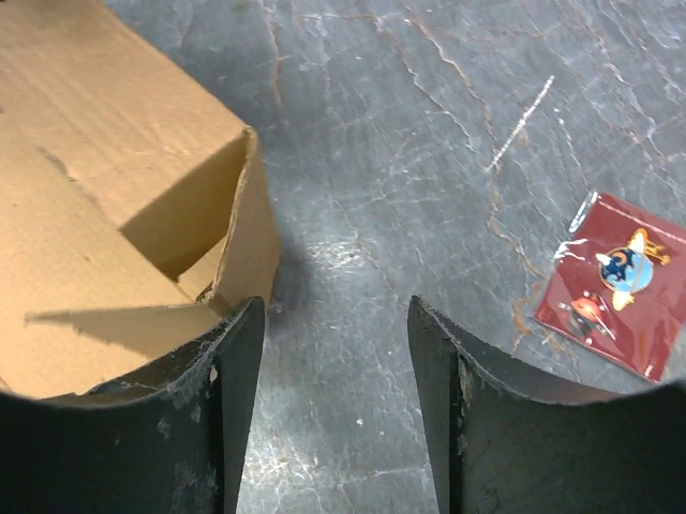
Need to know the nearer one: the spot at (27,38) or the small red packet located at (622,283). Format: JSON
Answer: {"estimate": "spot at (27,38)"}
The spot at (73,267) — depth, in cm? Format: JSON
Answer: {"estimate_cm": 21.5}
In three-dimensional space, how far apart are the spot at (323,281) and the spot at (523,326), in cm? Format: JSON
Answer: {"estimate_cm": 9.7}
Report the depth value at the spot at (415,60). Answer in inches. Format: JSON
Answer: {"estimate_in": 9.2}
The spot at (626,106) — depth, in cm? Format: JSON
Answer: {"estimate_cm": 22.0}
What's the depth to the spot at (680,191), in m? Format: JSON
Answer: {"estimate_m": 0.207}
